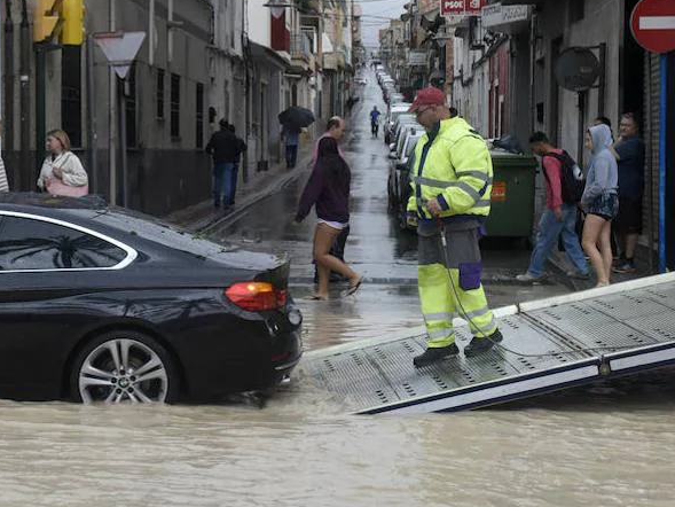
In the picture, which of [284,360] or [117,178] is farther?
[117,178]

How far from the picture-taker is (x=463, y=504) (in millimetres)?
6309

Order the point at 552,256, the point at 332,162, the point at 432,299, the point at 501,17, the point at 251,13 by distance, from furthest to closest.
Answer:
the point at 251,13, the point at 501,17, the point at 552,256, the point at 332,162, the point at 432,299

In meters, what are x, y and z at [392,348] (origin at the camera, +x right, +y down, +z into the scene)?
(0.36, 0.63, 9.88)

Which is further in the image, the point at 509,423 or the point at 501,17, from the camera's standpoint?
the point at 501,17

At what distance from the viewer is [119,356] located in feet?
26.8

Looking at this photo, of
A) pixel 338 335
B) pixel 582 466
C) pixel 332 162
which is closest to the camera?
pixel 582 466

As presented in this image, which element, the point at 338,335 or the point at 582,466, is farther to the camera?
the point at 338,335

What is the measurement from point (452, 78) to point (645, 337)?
6791 centimetres

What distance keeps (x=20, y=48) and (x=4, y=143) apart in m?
1.10

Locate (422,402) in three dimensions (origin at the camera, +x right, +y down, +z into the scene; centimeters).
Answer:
(46, 82, 818)

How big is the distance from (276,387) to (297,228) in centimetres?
1440

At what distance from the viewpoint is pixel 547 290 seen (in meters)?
15.3

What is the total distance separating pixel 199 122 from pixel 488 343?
22.6 meters

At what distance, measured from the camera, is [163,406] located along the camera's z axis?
8.10 metres

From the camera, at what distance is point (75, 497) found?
20.4ft

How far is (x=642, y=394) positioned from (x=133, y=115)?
14.8 m

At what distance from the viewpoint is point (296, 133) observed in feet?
150

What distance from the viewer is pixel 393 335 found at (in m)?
10.2

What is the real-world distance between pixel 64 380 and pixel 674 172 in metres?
9.16

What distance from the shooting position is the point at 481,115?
174ft

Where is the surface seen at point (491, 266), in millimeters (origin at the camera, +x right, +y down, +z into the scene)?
(1788, 151, 17322)

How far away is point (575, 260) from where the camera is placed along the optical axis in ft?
50.9
